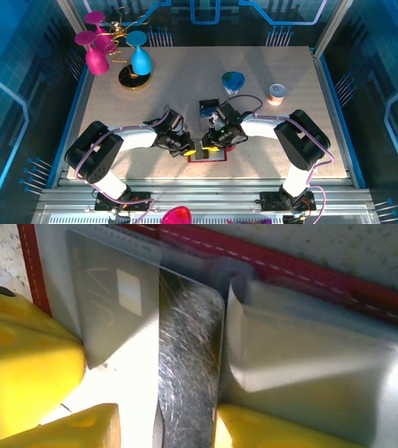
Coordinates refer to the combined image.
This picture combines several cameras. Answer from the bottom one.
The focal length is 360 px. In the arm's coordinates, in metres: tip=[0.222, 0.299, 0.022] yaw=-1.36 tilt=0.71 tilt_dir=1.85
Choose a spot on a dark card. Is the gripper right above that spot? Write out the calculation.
Dark card: pixel (187, 348)
Where the gripper would land: (181, 406)
Gap right in the picture ≈ 0.001 m
Gap up in the picture ≈ 0.020 m
Picture right, in the arm's axes = (cos(yaw), sin(yaw)) = (cos(-1.36), sin(-1.36)) = (0.209, -0.978)
Picture up, in the arm's axes = (-sin(yaw), cos(yaw)) = (0.978, 0.209)
Move = gap right × picture right + gap up × picture up = 0.001 × (0.209, -0.978) + 0.020 × (0.978, 0.209) = (0.020, 0.003) m
Target = tip + move = (0.222, 0.299) + (0.020, 0.003) = (0.242, 0.302) m
Length of the move = √(0.020² + 0.003²) = 0.02022 m
Lined up (within 0.02 m)? 0.02022 ≥ 0.02, so no
